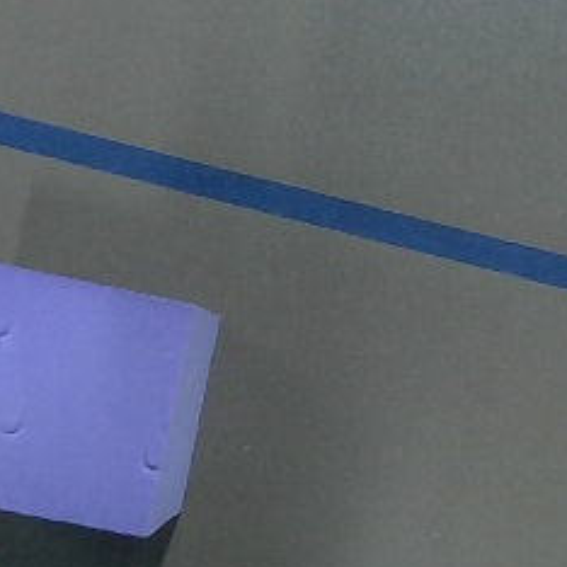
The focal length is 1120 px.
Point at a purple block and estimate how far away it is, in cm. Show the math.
Location: (64, 405)
Edges: (41, 517), (89, 285)
Apparent span = √((89 − 41)² + (517 − 285)²) = 237 px
Real span ≈ 6.0 cm
Distance from the camera = focal length × real span / apparent span = 1120 × 6.0 / 237 = 28.4 cm
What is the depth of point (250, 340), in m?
0.345
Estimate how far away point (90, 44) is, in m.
0.349
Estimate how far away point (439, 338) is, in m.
0.346
